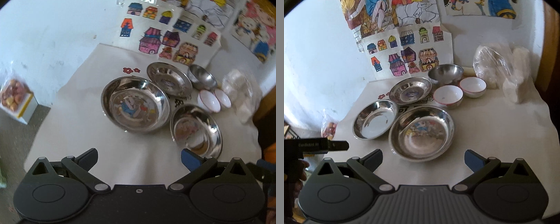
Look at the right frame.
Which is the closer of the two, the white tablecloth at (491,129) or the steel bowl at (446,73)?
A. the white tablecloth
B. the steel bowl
A. the white tablecloth
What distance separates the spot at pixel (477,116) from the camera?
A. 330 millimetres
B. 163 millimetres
A. 330 millimetres
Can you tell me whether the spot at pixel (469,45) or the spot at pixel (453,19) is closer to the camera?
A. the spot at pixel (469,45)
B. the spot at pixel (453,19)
B. the spot at pixel (453,19)
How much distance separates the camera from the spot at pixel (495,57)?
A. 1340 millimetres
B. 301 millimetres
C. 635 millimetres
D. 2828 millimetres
B. 301 millimetres
